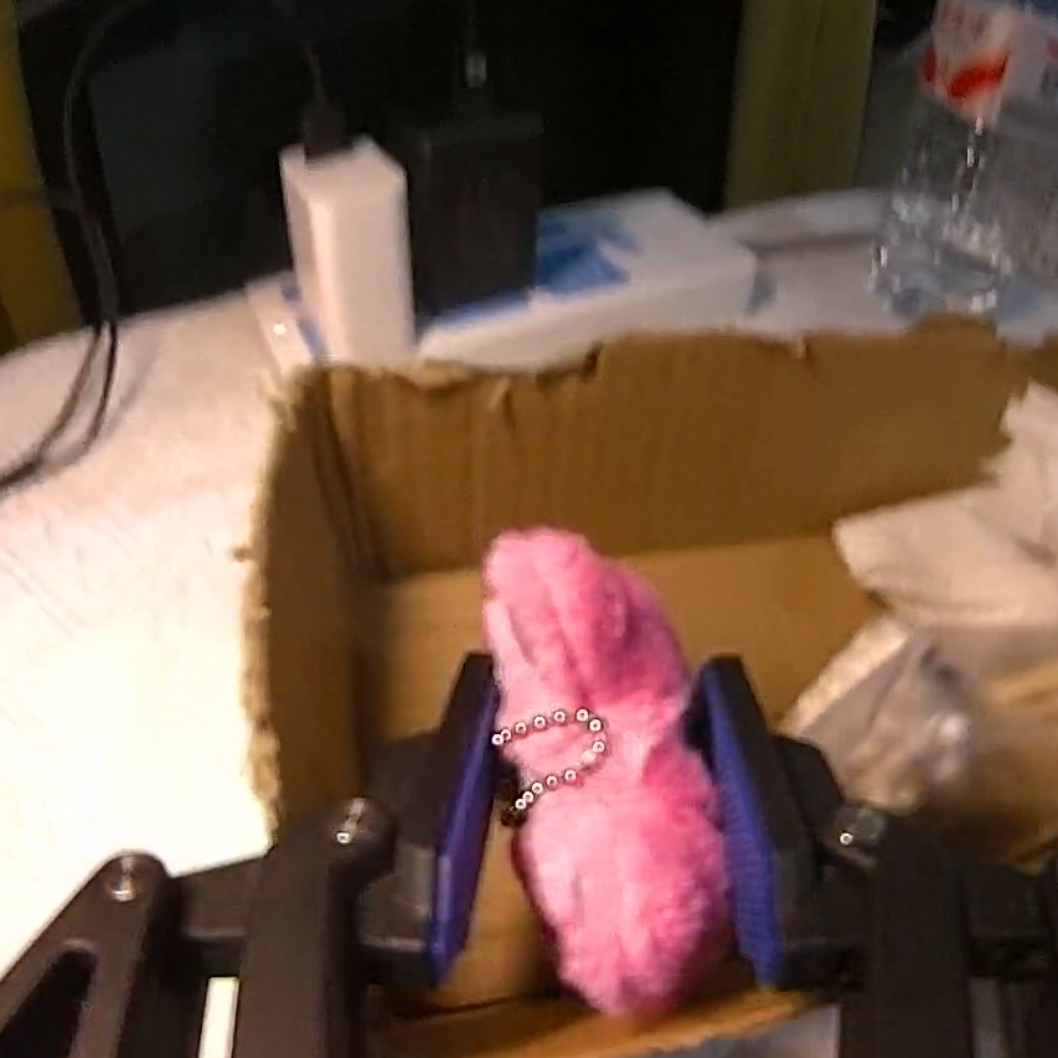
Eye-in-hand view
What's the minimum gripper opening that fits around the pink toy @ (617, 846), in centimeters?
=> 2.4 cm
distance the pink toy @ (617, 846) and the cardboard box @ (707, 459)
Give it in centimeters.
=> 12.0 cm
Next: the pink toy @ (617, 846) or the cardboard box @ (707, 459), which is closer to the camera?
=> The pink toy
